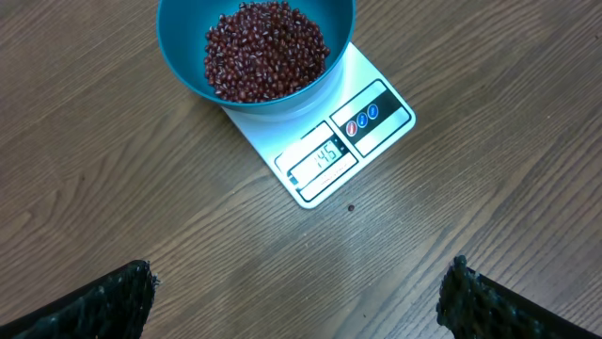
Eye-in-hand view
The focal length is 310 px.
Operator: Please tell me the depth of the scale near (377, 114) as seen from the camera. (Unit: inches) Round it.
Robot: 12
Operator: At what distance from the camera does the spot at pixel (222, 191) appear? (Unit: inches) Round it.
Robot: 13
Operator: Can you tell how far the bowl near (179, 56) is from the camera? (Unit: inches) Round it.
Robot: 11
